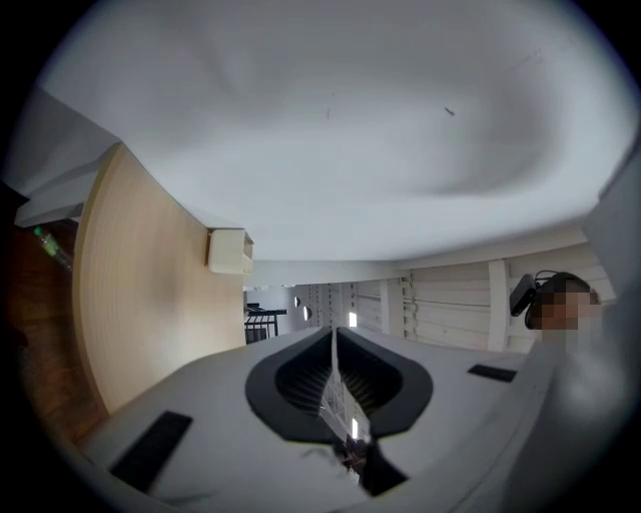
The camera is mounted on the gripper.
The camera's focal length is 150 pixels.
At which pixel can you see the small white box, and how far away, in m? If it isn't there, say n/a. (228, 250), 0.43 meters
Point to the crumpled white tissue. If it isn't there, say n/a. n/a
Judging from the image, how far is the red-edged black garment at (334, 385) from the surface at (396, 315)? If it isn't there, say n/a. n/a
